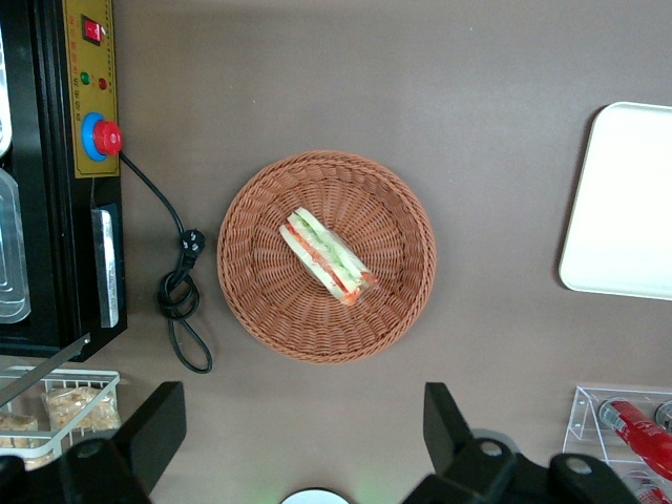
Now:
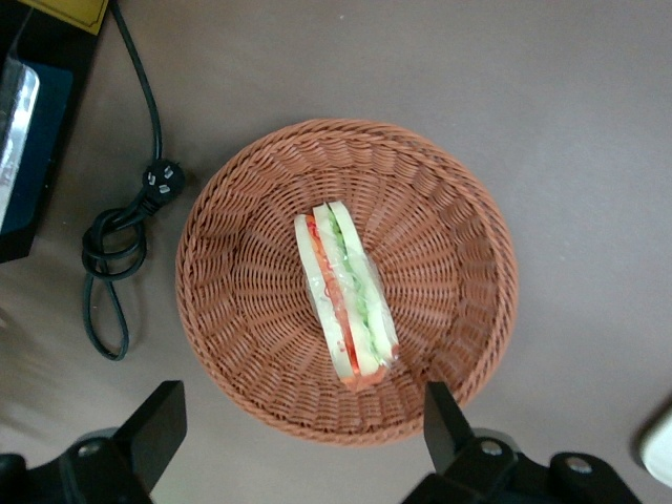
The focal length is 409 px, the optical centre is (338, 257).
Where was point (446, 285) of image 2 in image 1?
[388, 228]
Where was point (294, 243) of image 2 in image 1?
[285, 244]
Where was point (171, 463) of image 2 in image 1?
[272, 428]
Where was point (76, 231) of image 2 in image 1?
[149, 299]
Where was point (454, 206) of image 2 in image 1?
[367, 180]
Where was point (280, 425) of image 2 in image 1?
[327, 359]
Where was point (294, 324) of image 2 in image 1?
[308, 295]
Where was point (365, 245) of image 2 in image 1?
[328, 226]
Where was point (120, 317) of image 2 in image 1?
[199, 342]
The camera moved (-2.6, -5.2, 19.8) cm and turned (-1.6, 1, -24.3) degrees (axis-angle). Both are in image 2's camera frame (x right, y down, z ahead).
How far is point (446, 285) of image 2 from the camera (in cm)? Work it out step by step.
Match in image 1: (388, 228)
Lens distortion: small
With the camera's turn undone = (388, 228) rotated by (1.6, -1, 24.3) degrees = (391, 239)
Shift in x = 391 − 446 = -55 px
Pixels from centre = 391 − 338 = 53 px
Depth = (focal length × move right − pixels from centre × move ahead) ÷ shift = (409 × (-2.6) − 53 × 19.8) ÷ (-55) = (-1063.4 − 1049.4) ÷ (-55) = -2112.8 ÷ (-55) = 38.4 cm
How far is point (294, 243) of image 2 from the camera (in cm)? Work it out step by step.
Match in image 1: (285, 244)
Lens distortion: small
With the camera's turn undone = (285, 244) rotated by (1.6, -1, 24.3) degrees = (290, 211)
Shift in y = 211 − 243 = -32 px
Pixels from centre = 211 − 257 = -46 px
Depth = (focal length × move down − pixels from centre × move ahead) ÷ shift = (409 × (-5.2) − (-46) × 19.8) ÷ (-32) = (-2126.8 − (-910.8)) ÷ (-32) = -1216 ÷ (-32) = 38.0 cm
